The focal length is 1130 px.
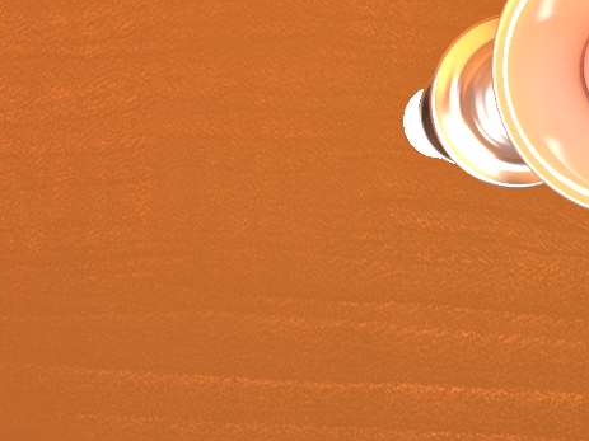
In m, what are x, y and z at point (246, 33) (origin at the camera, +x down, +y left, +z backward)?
(-0.05, 0.01, -0.28)

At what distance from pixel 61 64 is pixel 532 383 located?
0.14 m

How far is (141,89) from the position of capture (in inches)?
11.2

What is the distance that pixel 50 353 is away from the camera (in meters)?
0.29

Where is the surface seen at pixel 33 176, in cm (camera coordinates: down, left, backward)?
(-1, 6, -29)

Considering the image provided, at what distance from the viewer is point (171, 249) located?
0.29m

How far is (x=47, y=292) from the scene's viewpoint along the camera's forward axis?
0.95 feet

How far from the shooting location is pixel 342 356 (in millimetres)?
285

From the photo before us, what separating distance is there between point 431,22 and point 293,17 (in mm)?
35

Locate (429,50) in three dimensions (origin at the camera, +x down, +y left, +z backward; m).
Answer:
(-0.04, -0.03, -0.28)

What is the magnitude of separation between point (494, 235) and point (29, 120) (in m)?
0.12

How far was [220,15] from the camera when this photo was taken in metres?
0.28

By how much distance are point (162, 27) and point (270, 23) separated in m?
0.03

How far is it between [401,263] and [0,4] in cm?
12

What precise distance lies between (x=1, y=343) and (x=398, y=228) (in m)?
0.10

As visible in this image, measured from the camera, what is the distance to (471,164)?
275 mm

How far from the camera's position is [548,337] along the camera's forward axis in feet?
0.92

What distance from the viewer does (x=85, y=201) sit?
287 millimetres
